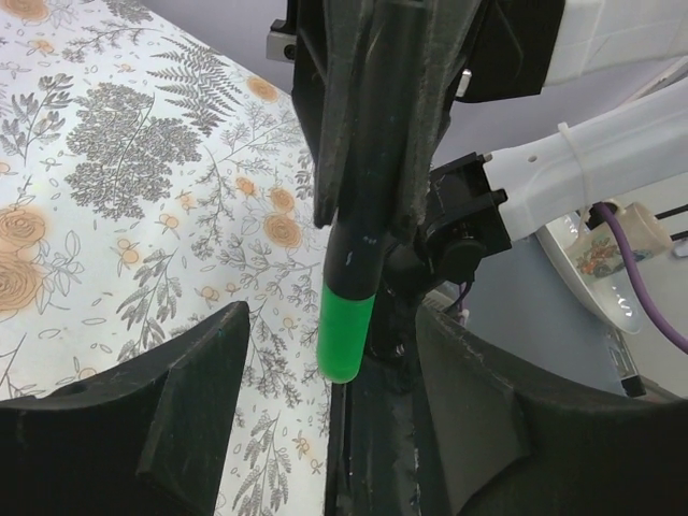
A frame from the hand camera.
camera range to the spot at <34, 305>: 0.249 m.
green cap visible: YES.
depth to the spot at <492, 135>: 0.639 m.
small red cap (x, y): Not in view.
